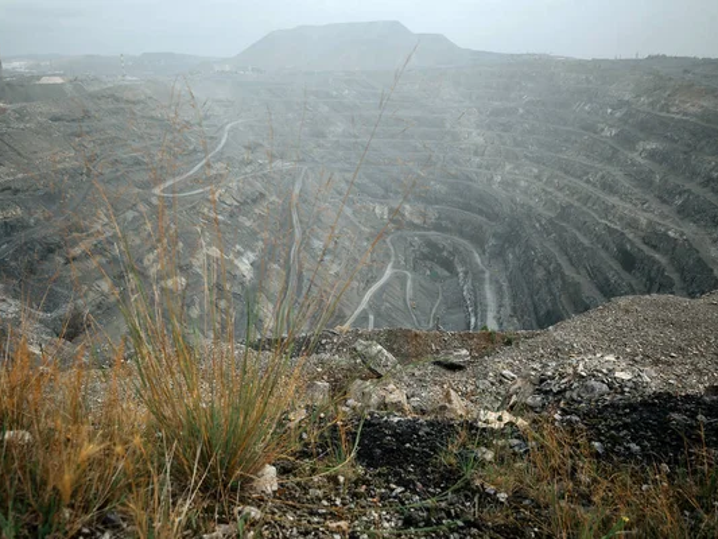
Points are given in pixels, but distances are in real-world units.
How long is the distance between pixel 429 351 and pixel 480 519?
30.2ft

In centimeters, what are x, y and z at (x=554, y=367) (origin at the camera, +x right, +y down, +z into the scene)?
(320, 160, 757)

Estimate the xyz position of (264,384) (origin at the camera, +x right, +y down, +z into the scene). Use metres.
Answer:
(-0.44, 0.54, 2.10)

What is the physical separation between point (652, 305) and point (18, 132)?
36.2 meters

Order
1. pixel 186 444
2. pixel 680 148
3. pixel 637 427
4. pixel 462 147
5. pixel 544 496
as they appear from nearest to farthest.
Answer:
pixel 186 444
pixel 544 496
pixel 637 427
pixel 680 148
pixel 462 147

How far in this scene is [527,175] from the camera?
42.7 meters

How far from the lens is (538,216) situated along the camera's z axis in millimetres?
37798

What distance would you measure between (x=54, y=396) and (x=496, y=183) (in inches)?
1830

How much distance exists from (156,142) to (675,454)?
38.6 metres

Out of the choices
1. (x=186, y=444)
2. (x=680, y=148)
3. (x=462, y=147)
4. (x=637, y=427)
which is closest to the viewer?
(x=186, y=444)

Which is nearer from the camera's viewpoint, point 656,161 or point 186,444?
point 186,444

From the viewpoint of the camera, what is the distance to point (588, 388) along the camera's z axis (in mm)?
5599

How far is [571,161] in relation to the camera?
1559 inches

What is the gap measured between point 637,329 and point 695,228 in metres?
20.4

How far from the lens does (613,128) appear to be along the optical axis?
39.5m

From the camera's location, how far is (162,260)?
222cm

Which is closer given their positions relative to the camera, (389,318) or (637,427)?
(637,427)

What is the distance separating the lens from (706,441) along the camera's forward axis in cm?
295

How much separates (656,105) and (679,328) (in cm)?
3420

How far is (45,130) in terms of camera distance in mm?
31146

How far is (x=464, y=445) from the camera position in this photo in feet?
9.12

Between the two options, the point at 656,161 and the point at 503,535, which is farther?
the point at 656,161

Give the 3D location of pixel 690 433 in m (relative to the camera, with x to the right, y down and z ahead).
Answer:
(2.16, 1.07, 3.03)
